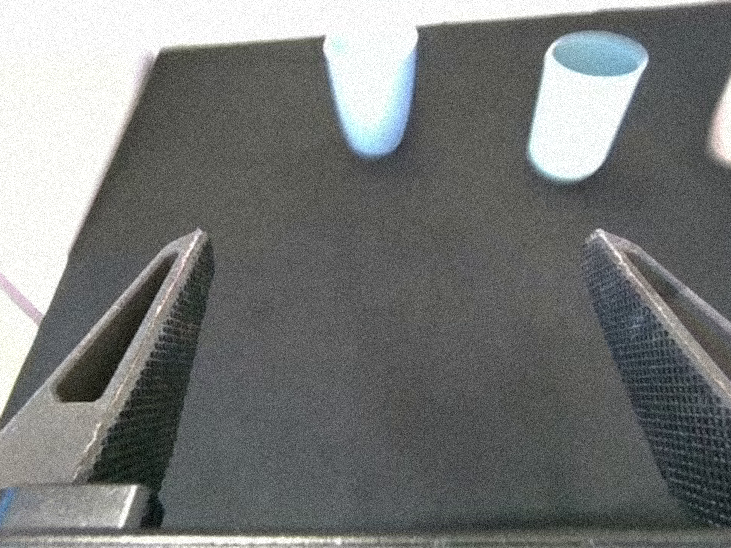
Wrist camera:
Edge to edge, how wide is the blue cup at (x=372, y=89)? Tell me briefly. Probably around 7 cm.
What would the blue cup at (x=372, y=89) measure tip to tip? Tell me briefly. Estimated 11 cm.
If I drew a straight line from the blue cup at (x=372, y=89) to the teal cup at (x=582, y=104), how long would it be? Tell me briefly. roughly 17 cm
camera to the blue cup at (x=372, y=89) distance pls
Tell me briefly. About 41 cm.
